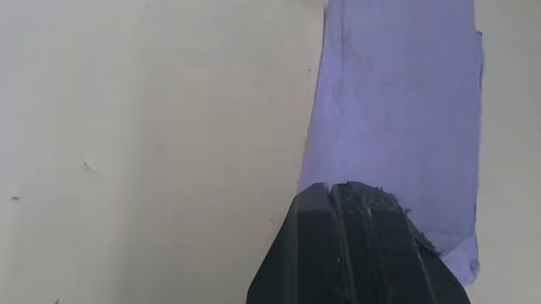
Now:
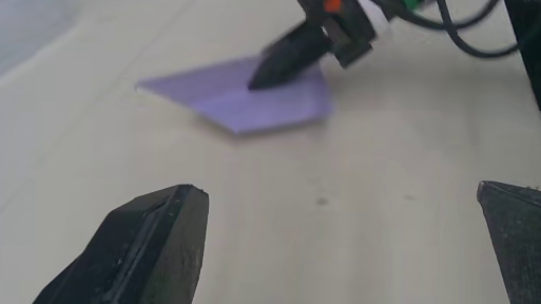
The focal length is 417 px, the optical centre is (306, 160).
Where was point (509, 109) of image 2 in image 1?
out of view
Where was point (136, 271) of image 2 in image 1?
on the gripper
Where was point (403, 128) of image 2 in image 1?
out of view
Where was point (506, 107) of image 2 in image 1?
out of view
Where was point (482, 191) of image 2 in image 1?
on the gripper
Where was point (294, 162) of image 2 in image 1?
out of view
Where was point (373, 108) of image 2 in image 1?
out of view
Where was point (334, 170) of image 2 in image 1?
out of view
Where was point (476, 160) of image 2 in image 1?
out of view
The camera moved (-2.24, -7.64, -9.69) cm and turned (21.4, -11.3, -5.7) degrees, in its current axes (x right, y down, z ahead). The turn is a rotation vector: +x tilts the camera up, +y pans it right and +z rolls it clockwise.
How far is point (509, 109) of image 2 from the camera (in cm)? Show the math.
Same point in image 1: out of view, so can't triangulate
Depth ≈ 34.8 cm
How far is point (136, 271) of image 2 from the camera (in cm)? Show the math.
Same point in image 1: it moves with the camera, so can't triangulate
Depth ≈ 6.1 cm
